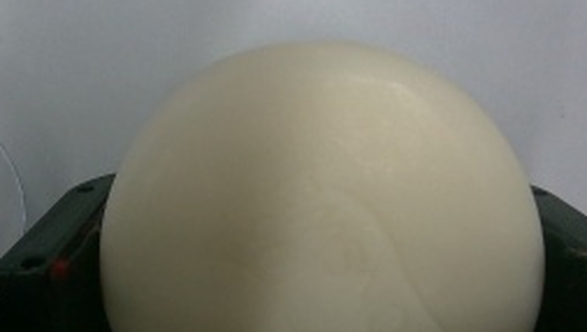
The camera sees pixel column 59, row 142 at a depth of 99 mm.
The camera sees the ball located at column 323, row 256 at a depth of 61 mm.
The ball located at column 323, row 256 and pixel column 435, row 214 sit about 15 mm from each other.
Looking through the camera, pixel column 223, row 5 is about 99 mm away.
